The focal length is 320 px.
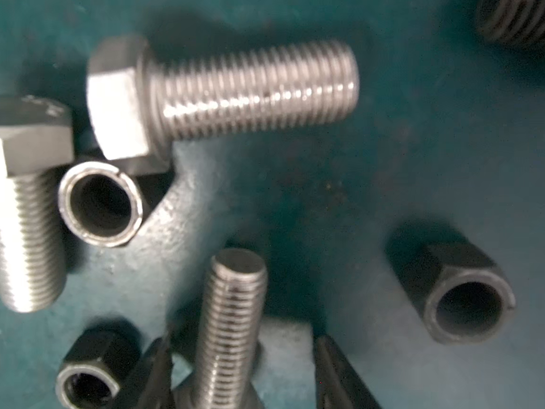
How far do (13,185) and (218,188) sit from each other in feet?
0.153

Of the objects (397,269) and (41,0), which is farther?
(397,269)

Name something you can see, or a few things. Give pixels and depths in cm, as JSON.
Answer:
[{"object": "silver hex bolt", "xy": [236, 288], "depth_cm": 7.8}]

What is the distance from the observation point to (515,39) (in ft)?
0.213

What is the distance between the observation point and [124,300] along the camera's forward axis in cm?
9.4

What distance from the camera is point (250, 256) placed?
0.276 feet

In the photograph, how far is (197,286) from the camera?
0.093 meters

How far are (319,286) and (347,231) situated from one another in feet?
0.056

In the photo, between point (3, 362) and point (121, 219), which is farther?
point (3, 362)

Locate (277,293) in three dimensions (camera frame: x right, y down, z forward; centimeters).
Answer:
(0.1, 2.3, 9.4)

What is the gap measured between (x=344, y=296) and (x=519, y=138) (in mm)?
55

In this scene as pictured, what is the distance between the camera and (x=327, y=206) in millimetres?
85

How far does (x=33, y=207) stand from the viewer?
0.227 feet

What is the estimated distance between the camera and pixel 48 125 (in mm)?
62

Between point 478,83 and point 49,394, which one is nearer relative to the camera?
point 478,83

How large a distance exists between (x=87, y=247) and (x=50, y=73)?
0.045 metres

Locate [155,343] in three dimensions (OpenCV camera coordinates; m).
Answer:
(-0.032, 0.035, 0.087)

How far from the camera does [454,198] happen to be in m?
0.084
